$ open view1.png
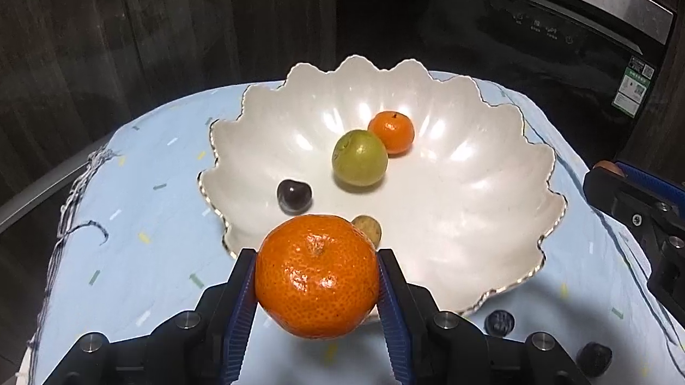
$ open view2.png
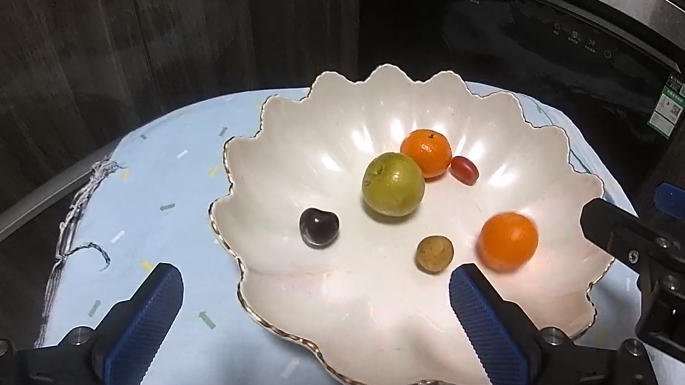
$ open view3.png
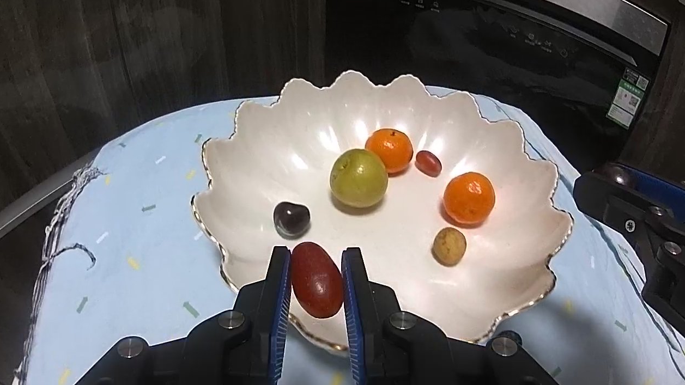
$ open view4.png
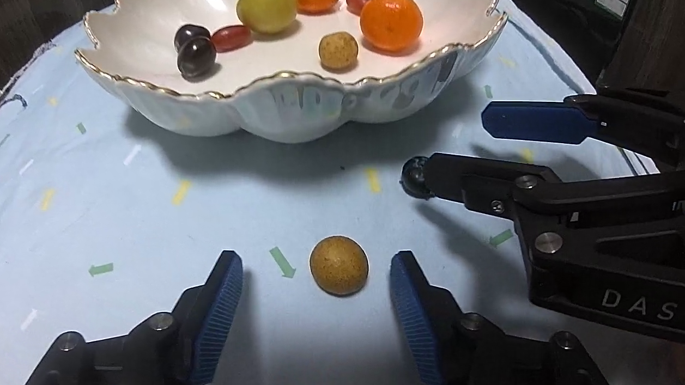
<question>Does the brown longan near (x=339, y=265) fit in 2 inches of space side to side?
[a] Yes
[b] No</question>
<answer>[a]</answer>
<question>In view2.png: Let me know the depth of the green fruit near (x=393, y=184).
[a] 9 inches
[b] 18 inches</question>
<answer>[a]</answer>
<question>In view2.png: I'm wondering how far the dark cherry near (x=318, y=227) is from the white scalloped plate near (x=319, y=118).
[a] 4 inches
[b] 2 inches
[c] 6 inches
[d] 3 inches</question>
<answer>[a]</answer>
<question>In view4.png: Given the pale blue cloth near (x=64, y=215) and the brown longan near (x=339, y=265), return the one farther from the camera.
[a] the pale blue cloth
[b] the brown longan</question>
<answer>[a]</answer>
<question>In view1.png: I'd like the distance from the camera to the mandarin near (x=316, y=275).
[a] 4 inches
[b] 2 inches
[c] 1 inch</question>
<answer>[a]</answer>
